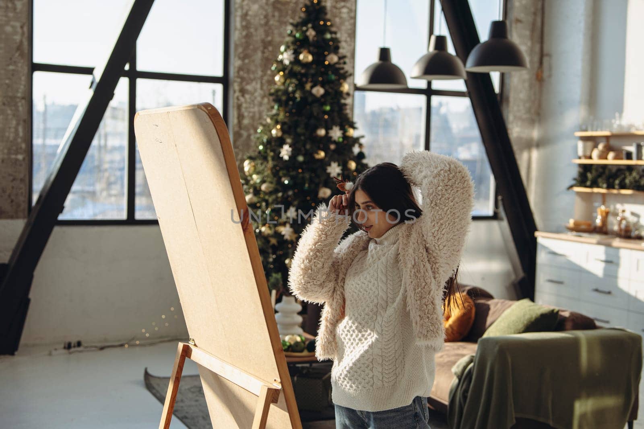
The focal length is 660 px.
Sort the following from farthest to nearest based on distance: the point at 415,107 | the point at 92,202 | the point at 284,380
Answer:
the point at 415,107 → the point at 92,202 → the point at 284,380

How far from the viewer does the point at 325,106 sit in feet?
17.3

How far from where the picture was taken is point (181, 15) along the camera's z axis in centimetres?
613

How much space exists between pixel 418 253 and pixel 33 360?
4377 millimetres

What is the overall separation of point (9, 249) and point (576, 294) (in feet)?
16.5

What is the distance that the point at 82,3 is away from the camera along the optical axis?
5.77 meters

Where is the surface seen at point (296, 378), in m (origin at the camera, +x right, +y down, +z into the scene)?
(-0.14, 0.94, 3.76)

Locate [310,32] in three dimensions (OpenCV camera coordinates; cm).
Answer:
(-10, -146, 524)

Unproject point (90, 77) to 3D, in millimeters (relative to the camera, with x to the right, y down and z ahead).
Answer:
(-1781, -1055, 5035)

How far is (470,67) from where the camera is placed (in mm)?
4316

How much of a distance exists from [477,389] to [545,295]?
11.3 ft

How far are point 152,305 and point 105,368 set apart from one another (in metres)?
1.01

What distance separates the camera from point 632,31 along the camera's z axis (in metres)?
6.47

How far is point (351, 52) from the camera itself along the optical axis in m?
6.53

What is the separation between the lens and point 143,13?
4730 millimetres

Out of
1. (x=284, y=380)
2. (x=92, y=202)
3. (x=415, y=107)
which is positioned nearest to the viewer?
(x=284, y=380)

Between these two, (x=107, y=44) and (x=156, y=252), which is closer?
(x=107, y=44)

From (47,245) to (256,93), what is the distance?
231 cm

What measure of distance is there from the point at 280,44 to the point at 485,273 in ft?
11.2

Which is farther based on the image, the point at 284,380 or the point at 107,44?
the point at 107,44

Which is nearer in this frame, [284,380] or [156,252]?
[284,380]

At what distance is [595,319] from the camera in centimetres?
585

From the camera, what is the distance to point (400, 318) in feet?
5.88
